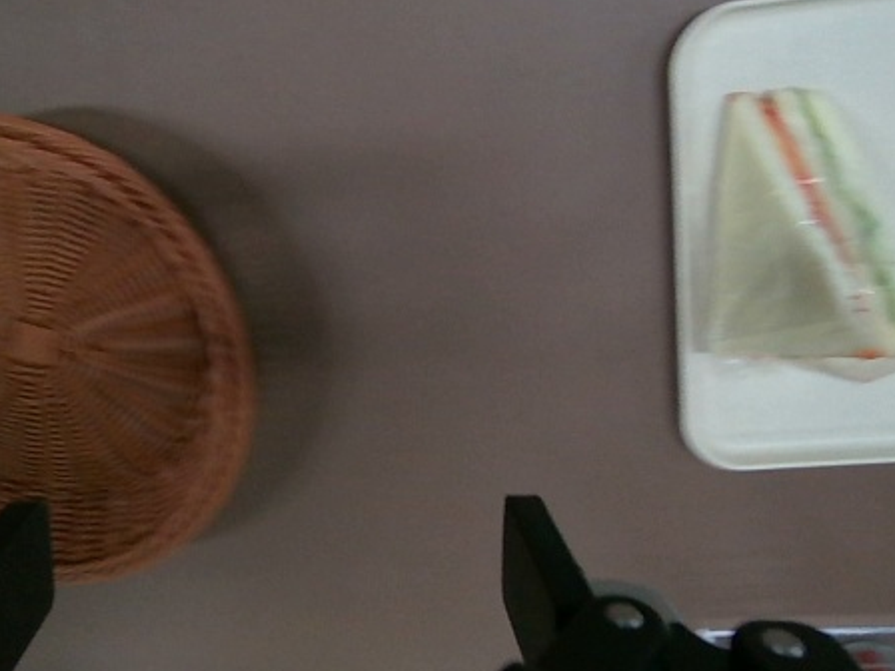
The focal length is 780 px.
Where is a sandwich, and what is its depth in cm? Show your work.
Pixel: (806, 276)
Opposite edges: (820, 358), (832, 103)
Size in pixels = √((832 − 820)² + (358 − 103)²) = 255 px
Physical size ≈ 14.3 cm
Depth = focal length × physical size ÷ size in pixels = 780 × 14.3 ÷ 255 = 43.7 cm
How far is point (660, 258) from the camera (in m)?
0.44
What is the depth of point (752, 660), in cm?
9.5
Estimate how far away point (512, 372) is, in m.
0.47
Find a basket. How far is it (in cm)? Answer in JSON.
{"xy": [10, 322], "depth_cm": 49.0}
